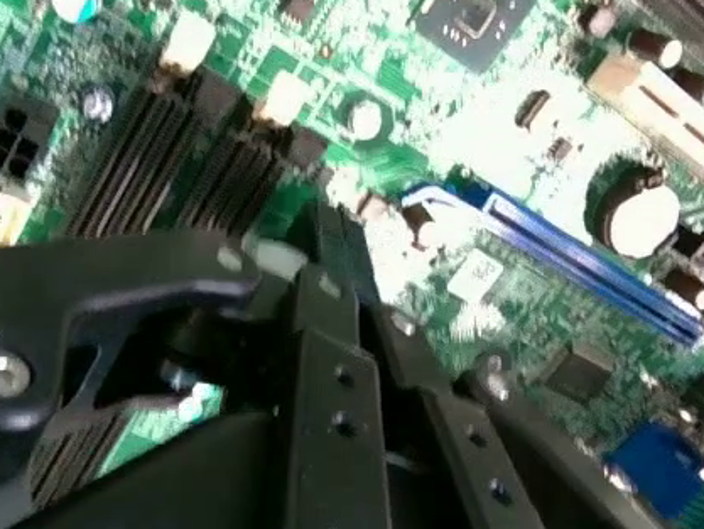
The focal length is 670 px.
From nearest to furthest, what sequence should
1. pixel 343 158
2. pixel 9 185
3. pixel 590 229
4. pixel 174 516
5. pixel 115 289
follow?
pixel 174 516 < pixel 115 289 < pixel 9 185 < pixel 343 158 < pixel 590 229

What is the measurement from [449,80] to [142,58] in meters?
0.067

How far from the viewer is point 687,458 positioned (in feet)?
0.691

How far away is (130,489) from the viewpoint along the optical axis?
62 millimetres

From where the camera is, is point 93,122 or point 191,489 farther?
point 93,122

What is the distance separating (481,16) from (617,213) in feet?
0.206

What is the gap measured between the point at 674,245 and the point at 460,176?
0.069 m

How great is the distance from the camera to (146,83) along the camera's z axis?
0.421 ft

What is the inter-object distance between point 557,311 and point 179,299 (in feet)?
0.422

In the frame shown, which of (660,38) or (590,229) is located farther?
(590,229)

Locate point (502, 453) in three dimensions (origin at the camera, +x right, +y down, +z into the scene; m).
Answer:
(0.019, 0.024, 0.088)

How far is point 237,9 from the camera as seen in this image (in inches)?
5.19

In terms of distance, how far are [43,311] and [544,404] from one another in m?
0.167

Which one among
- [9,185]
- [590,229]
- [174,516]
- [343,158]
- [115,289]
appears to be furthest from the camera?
[590,229]

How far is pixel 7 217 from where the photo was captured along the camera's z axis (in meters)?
0.131

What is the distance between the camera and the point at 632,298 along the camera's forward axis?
0.184 m

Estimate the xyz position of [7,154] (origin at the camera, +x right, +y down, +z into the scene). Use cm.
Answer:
(-6.6, -2.1, 12.2)

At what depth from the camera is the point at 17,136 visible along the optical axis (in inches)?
4.76

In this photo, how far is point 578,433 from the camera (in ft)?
0.714

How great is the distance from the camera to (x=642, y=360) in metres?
0.210

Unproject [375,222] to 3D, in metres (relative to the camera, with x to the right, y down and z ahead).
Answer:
(0.005, -0.010, 0.162)

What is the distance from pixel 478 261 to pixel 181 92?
9.0 cm
